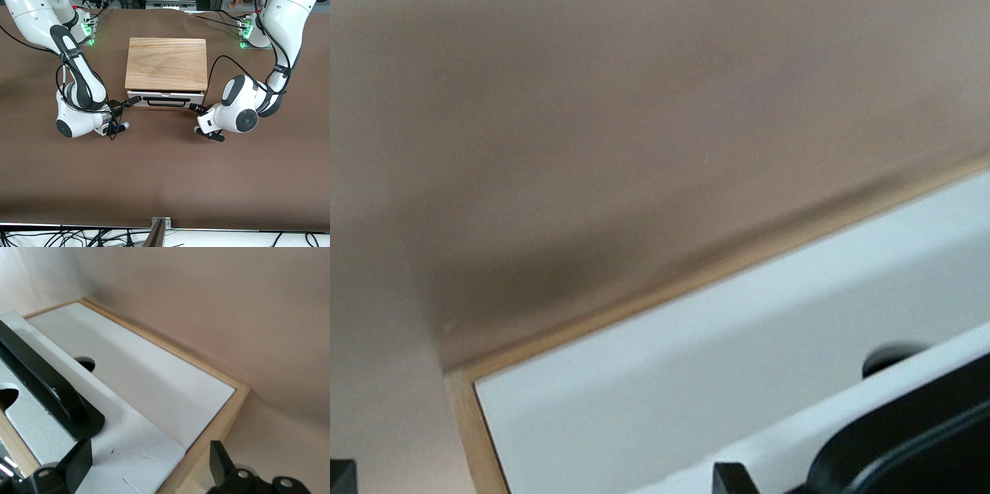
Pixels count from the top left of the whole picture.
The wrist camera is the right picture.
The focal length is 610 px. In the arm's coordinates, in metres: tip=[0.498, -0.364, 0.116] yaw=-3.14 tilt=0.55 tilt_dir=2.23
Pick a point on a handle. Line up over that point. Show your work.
Handle: pixel (944, 429)
Going straight down, the gripper lands at: (449, 259)
Offset right in the picture: about 0.133 m
Offset up in the picture: about -0.015 m
Picture right, in the arm's axes = (cos(yaw), sin(yaw)) = (cos(-3.14), sin(-3.14)) = (-1.000, -0.002)
Picture up, in the arm's axes = (-sin(yaw), cos(yaw)) = (0.002, -1.000)
Move = offset right * picture right + offset up * picture up = 0.133 * (-1.000, -0.002) + (-0.015) * (0.002, -1.000) = (-0.133, 0.015) m
Target = tip + move = (0.498, -0.364) + (-0.133, 0.015) = (0.365, -0.349) m
Length of the move = sqrt((-0.133)^2 + 0.015^2) = 0.134 m
Lined up to begin with (within 0.02 m)? 0.134 >= 0.02, so no
